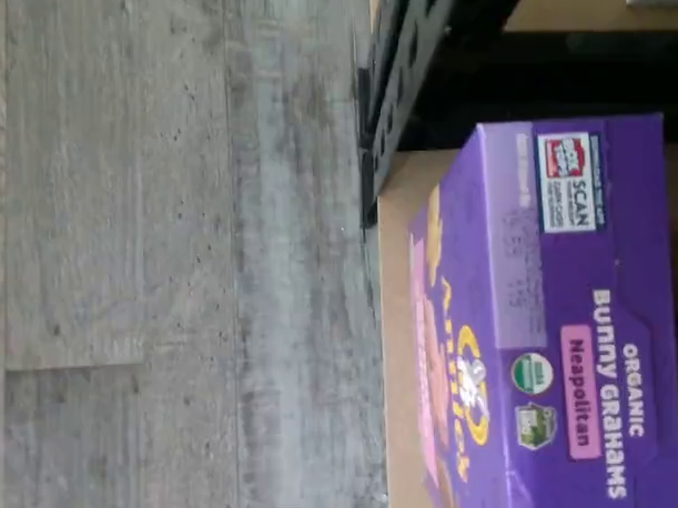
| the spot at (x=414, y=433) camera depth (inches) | 14.0 |
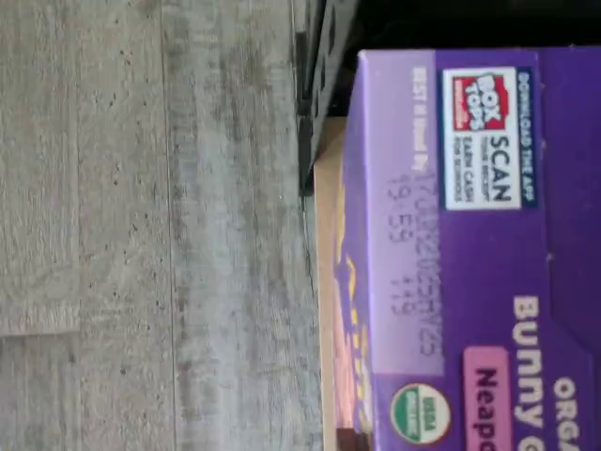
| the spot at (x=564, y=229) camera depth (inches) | 3.9 |
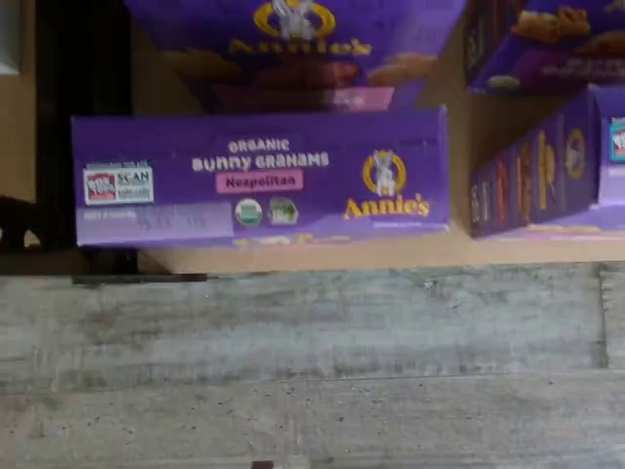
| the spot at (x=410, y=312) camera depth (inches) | 18.9 |
